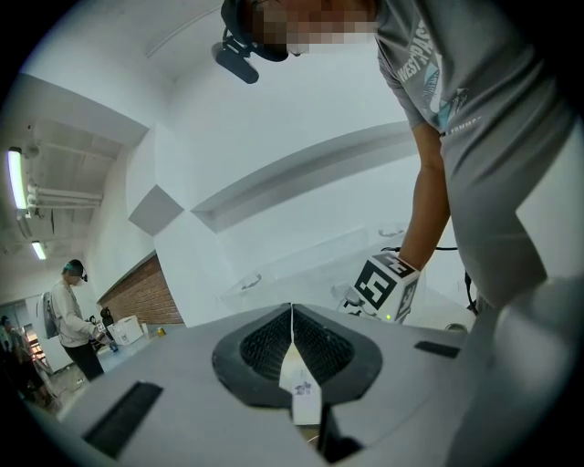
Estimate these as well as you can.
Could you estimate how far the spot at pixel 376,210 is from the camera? ~66.9 centimeters.
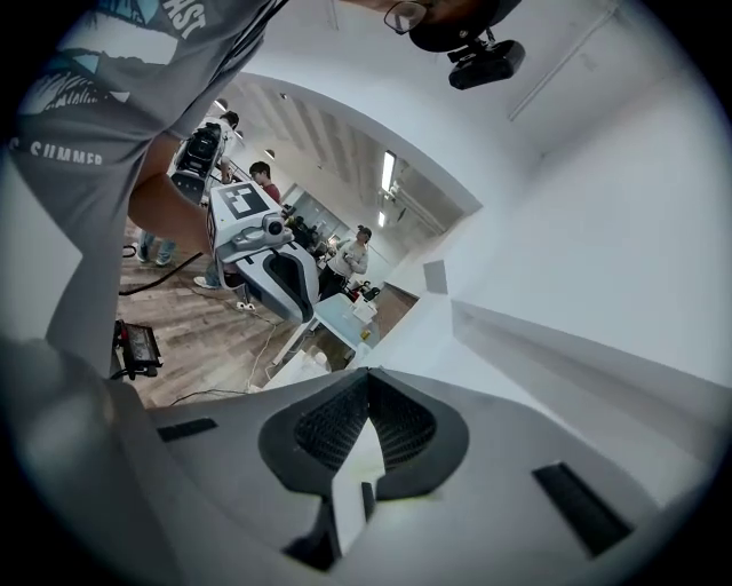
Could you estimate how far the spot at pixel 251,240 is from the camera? ~18.0 centimeters.
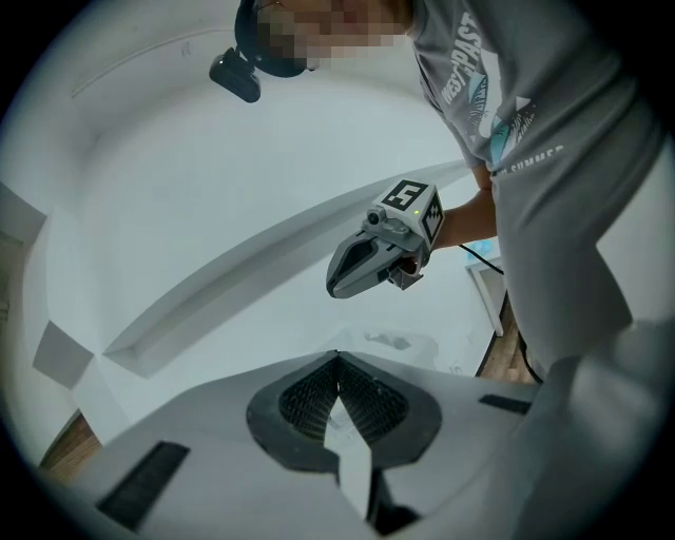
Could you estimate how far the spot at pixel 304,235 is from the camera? ~65.0 centimeters.
